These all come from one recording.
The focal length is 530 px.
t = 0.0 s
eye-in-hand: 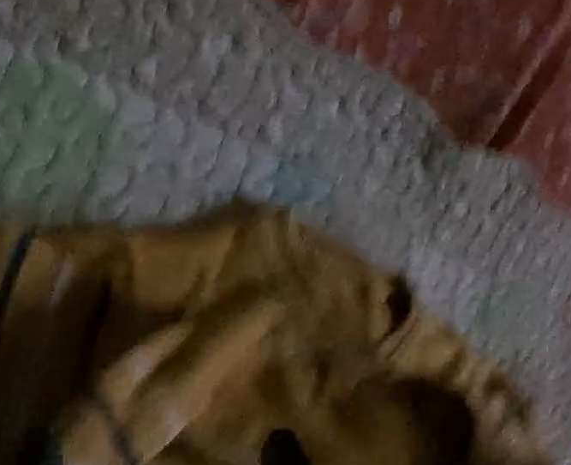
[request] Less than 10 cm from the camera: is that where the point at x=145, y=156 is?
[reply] nope
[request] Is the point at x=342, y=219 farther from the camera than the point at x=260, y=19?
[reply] yep
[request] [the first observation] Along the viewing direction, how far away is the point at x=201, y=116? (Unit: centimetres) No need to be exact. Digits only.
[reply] 32
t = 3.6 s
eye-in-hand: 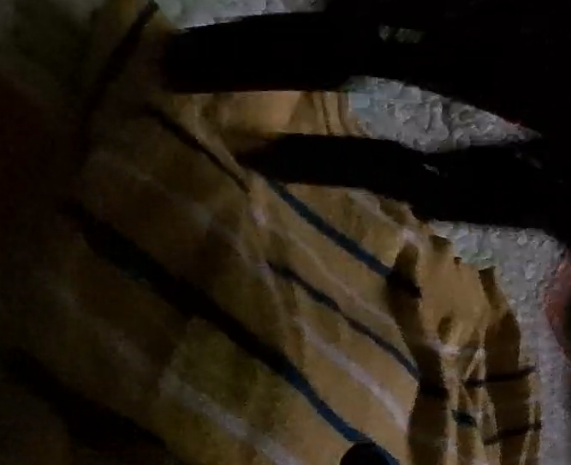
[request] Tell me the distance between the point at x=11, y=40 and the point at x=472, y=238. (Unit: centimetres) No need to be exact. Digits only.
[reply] 44
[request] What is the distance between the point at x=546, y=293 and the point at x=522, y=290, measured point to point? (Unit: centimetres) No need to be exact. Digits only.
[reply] 8
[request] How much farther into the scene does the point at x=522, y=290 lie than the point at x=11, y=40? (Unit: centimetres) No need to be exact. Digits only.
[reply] 37
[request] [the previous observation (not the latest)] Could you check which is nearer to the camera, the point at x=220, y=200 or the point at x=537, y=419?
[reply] point at x=220, y=200
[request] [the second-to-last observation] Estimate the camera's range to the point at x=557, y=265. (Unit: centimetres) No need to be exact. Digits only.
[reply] 50
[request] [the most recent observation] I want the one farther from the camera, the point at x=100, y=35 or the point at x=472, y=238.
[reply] point at x=472, y=238
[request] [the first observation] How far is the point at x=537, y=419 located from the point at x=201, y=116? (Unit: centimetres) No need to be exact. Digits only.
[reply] 39
